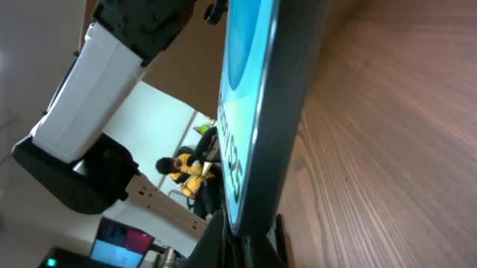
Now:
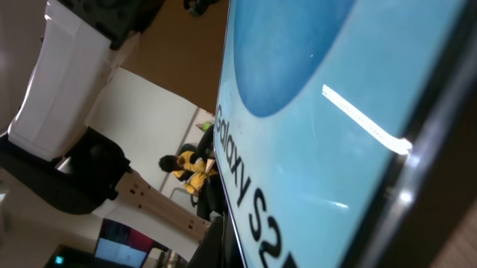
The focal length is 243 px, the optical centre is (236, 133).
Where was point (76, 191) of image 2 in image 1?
[88, 192]
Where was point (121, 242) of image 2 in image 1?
[118, 244]
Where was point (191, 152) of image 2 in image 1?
[188, 155]
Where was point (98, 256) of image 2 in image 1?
[94, 258]
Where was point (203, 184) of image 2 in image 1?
[200, 186]
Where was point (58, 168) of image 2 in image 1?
[74, 170]
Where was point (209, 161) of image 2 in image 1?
[206, 163]
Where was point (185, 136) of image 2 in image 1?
[183, 139]
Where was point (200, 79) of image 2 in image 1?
[201, 84]
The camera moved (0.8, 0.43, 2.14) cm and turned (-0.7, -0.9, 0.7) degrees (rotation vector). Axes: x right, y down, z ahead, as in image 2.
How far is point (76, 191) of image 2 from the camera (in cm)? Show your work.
Match in image 1: (88, 192)
Lens distortion: small
Without the rotation = (88, 192) rotated by (0.7, 0.9, -0.7) degrees = (94, 190)
Shift in x = 94 − 76 = 18 px
Pixels from centre = 94 − 236 = -142 px
Depth = (focal length × move right − pixels from centre × move ahead) ÷ shift = (243 × 0.8 − (-142) × 2.14) ÷ 18 = (194.4 − (-303.88)) ÷ 18 = 498.28 ÷ 18 = 27.7 cm
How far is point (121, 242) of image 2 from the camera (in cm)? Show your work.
Match in image 1: (118, 244)
Lens distortion: small
Without the rotation = (118, 244) rotated by (0.7, 0.9, -0.7) degrees = (125, 241)
Shift in x = 125 − 121 = 4 px, too small to triangulate
Depth ≈ 143.2 cm
